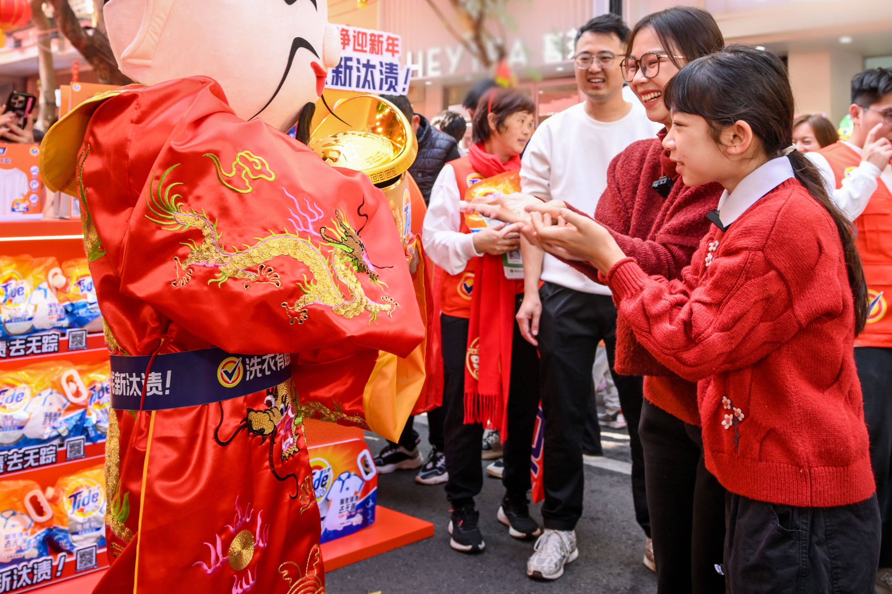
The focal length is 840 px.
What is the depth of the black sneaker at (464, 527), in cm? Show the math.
Edges: (466, 508), (466, 553)
True size across the view ≈ 16.2 cm
Apparent size = 553 - 508 = 45 px
Distance = focal length · true size / apparent size = 840 · 16.2 / 45 = 302.4 cm
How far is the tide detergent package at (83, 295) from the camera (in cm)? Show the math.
Edges: (72, 259), (90, 332)
True size across the view ≈ 24.7 cm
Apparent size = √((90 - 72)² + (332 - 259)²) = 75 px
Distance = focal length · true size / apparent size = 840 · 24.7 / 75 = 276.6 cm
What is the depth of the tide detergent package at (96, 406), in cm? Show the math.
Edges: (93, 363), (101, 441)
True size across the view ≈ 25.3 cm
Apparent size = √((101 - 93)² + (441 - 363)²) = 78 px
Distance = focal length · true size / apparent size = 840 · 25.3 / 78 = 272.5 cm
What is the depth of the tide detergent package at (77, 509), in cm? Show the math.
Edges: (79, 472), (76, 549)
True size across the view ≈ 24.2 cm
Apparent size = √((79 - 76)² + (549 - 472)²) = 77 px
Distance = focal length · true size / apparent size = 840 · 24.2 / 77 = 264.0 cm
